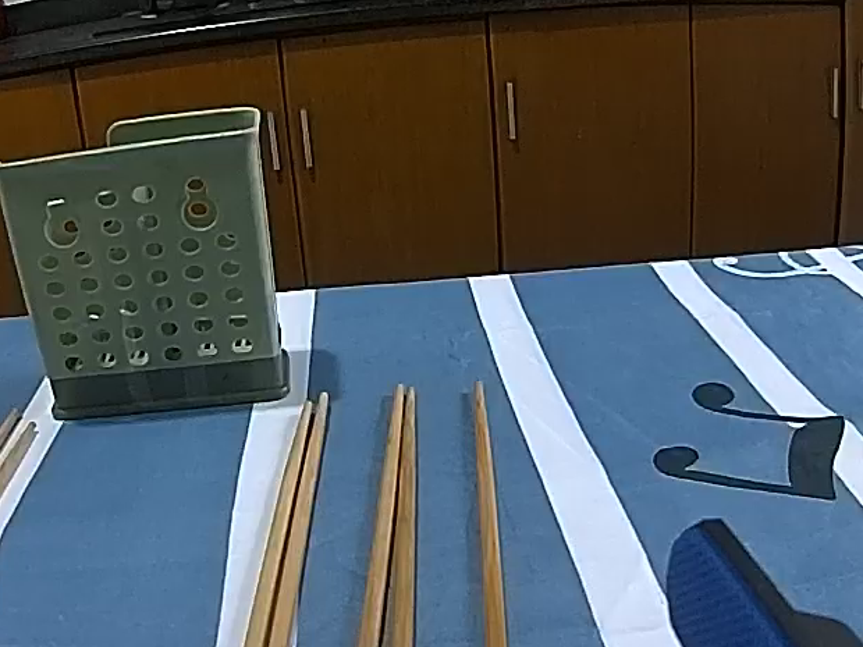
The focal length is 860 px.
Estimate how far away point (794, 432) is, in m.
0.358
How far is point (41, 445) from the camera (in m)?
0.424
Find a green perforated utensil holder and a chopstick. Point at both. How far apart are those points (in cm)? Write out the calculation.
Green perforated utensil holder: pixel (138, 241), depth ≈ 41.2 cm
Chopstick: pixel (486, 473), depth ≈ 35.7 cm
Gap across the image ≈ 19.0 cm
Depth gap = 41.2 − 35.7 = 5.5 cm
Straight-line distance = √(gap across the image² + depth gap²) = √(19.0² + 5.5²) = 19.8 cm
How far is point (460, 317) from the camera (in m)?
0.522
